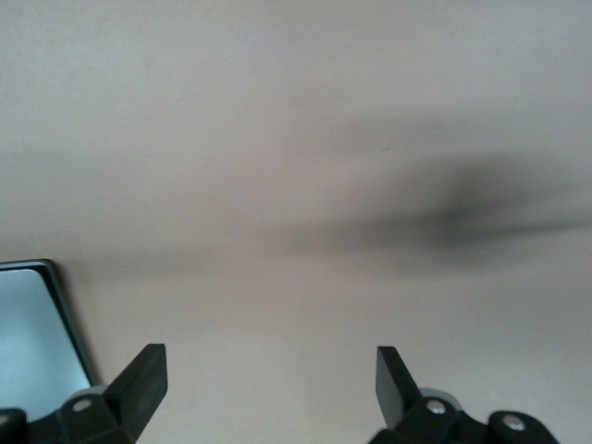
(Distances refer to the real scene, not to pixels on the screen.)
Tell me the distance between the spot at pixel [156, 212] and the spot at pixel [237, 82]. Close to 0.139 metres.
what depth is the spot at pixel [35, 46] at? 0.280 metres from the camera.
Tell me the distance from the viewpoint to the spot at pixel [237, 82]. The spot at pixel [237, 82] sits about 0.296 metres away.
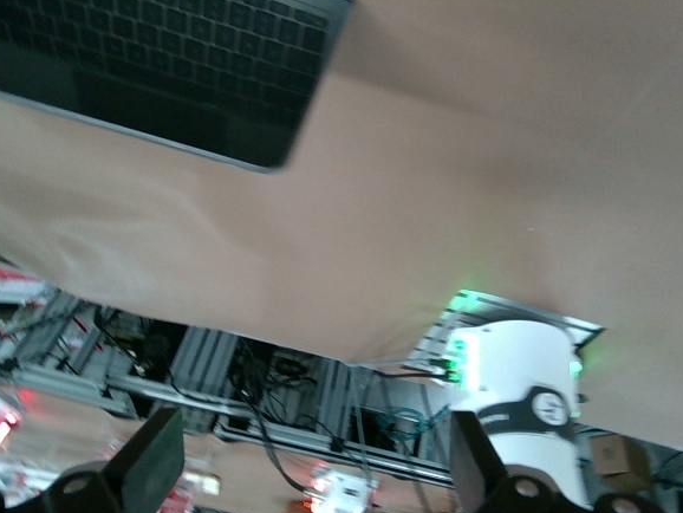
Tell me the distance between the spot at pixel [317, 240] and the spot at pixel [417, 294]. Close to 0.153 metres.
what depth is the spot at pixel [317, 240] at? 0.538 metres from the camera.
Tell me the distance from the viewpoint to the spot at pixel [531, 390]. The spot at pixel [531, 390] sits about 0.527 metres away.
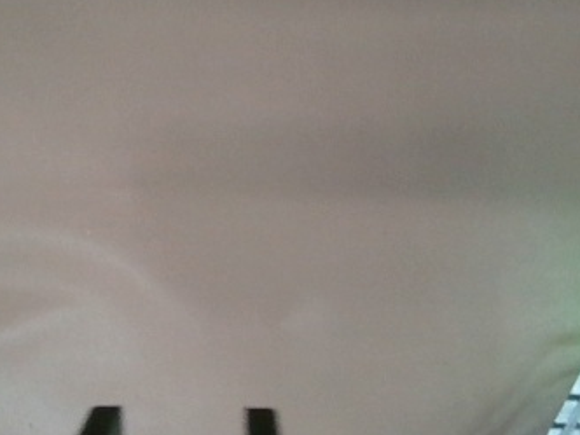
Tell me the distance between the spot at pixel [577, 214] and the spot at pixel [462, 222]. Close to 0.070 metres.
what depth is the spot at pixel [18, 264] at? 0.421 metres from the camera.
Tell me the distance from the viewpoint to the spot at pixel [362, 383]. The spot at pixel [362, 383] sits about 0.523 metres away.
